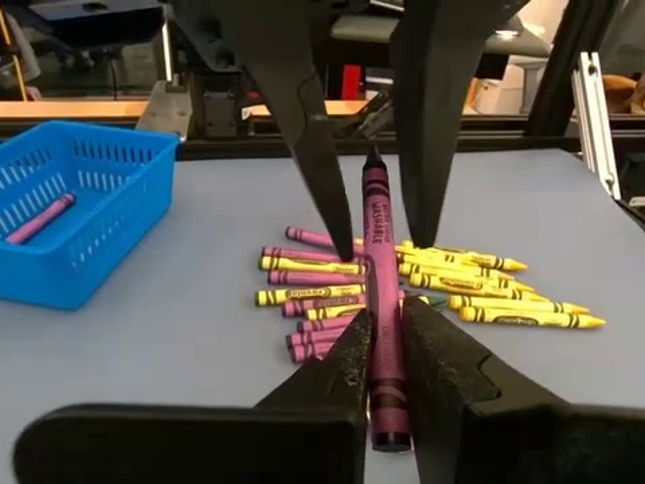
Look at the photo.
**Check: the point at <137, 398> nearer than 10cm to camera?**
no

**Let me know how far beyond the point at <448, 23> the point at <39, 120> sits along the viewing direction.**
about 33.8cm

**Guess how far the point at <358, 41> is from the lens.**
about 70.0cm

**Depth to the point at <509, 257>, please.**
about 32.8cm

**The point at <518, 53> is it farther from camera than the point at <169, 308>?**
yes

